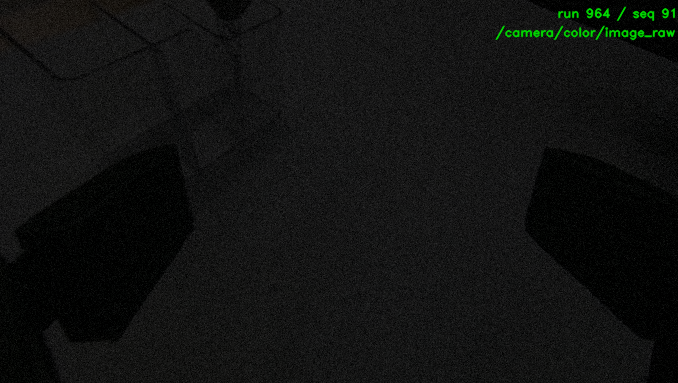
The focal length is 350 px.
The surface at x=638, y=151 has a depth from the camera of 312 mm.
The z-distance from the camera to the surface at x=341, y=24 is 369 mm.
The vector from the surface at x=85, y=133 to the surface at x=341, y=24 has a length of 281 mm.
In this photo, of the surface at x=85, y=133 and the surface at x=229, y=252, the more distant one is the surface at x=229, y=252.
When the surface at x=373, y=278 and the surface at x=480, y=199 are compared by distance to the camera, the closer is the surface at x=373, y=278.
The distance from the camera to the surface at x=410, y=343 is 192 mm.
